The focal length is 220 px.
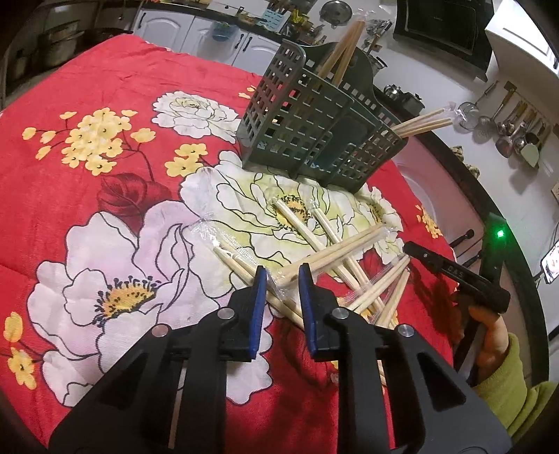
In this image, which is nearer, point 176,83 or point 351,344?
point 351,344

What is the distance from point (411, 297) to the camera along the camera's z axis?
20.9cm

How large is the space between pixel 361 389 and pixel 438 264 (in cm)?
23.1

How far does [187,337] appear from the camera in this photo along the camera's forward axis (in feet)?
0.223

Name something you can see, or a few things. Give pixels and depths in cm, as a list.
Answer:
- dark green slotted holder (314, 140): 20.1 cm

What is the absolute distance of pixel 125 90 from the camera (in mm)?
173

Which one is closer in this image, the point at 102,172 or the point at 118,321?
the point at 118,321

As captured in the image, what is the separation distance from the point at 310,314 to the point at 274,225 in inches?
3.76

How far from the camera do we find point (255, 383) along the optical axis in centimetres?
8.7

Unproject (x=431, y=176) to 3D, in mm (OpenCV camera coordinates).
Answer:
(413, -126, 469)

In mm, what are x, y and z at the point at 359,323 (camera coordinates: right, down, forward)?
(31, 38, 72)

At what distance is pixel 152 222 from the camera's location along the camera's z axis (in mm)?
114

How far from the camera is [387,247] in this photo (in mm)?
241

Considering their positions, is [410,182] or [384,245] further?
[410,182]

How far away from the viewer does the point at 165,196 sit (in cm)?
13.1

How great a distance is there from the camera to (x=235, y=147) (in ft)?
0.680

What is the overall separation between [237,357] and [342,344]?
3.8cm
